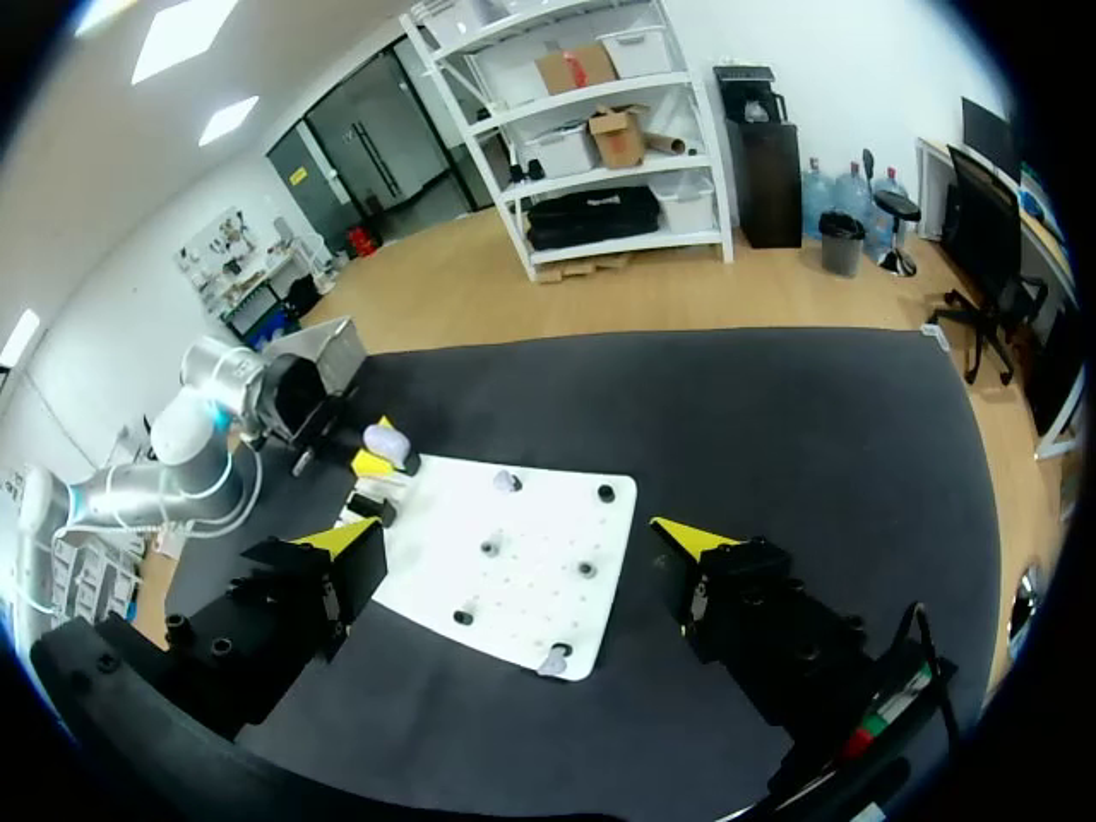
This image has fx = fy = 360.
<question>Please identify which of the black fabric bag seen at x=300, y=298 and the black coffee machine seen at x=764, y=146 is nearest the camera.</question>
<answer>The black coffee machine</answer>
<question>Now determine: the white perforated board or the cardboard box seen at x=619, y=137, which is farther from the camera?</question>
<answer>The cardboard box</answer>
